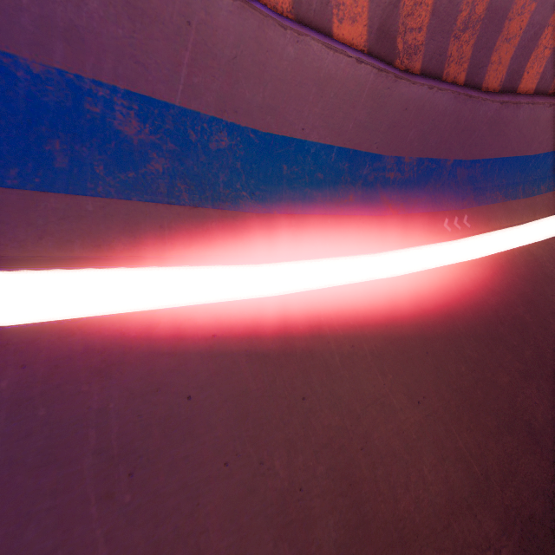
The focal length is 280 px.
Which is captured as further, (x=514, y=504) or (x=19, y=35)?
(x=514, y=504)

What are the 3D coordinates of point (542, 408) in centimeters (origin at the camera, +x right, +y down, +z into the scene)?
(635, 313, 665)

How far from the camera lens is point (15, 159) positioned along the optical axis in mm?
3486

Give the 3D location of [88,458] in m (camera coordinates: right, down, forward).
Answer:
(-2.02, 1.93, 2.96)

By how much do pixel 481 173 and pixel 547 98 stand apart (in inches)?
122

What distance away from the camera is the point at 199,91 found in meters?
4.42

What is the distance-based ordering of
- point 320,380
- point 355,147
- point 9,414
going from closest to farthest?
point 9,414 → point 320,380 → point 355,147

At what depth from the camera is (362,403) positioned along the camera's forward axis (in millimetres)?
4984

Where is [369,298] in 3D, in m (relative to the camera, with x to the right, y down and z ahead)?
(2.17, 0.50, 6.52)

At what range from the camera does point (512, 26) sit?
7039 mm

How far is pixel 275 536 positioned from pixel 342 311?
383 cm

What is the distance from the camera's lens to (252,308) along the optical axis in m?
5.00

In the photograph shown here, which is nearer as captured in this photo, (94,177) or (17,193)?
(17,193)

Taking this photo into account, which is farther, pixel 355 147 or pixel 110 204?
pixel 355 147

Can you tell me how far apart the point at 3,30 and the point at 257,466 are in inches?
238

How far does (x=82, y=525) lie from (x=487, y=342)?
28.5 ft

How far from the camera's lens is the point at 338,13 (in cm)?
521

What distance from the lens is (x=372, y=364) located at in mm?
5547

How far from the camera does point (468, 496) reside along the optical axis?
4832 mm

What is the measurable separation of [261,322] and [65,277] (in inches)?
120

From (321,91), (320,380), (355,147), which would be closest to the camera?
(320,380)

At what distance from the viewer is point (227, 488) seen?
11.2 ft

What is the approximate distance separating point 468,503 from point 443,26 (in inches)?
383
